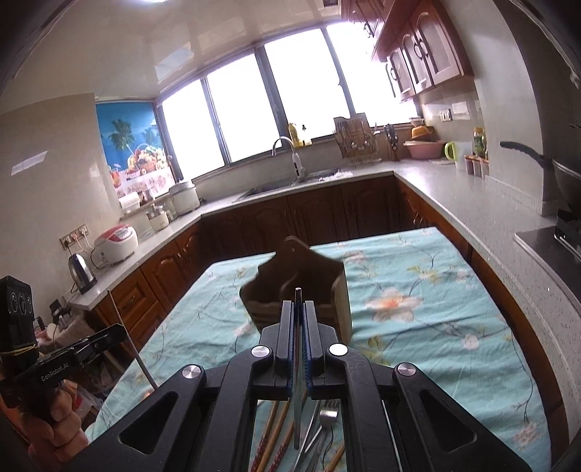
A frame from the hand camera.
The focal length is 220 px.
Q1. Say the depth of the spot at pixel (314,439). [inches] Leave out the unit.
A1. 8.2

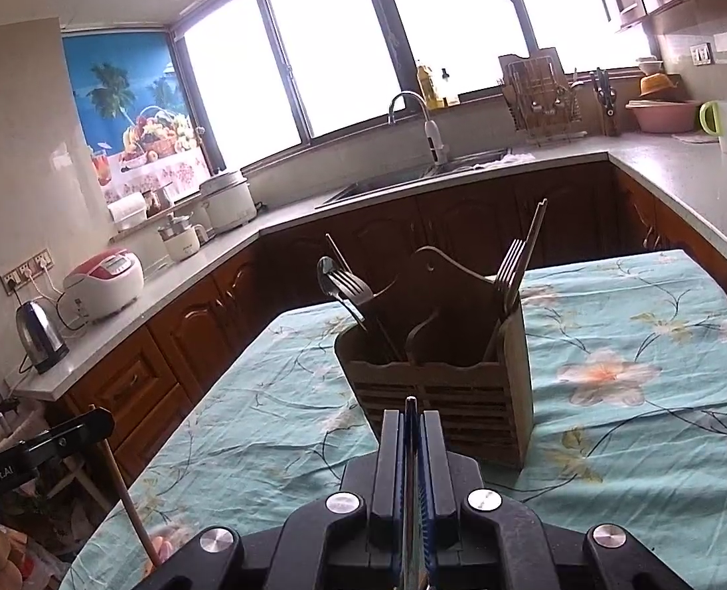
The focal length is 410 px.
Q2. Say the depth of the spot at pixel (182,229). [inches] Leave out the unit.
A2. 69.0

